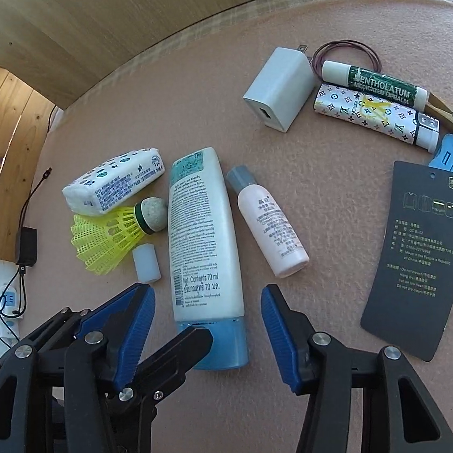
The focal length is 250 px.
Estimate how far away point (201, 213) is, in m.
0.15
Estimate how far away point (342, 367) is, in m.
0.06
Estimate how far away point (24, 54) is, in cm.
29.7
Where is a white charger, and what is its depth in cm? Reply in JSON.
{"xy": [281, 88], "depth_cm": 12.5}
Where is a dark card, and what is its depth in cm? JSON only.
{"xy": [417, 252], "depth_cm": 9.4}
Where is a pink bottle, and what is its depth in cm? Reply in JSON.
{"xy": [271, 232], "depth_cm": 12.9}
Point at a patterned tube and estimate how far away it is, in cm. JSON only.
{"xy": [368, 114], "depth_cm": 11.3}
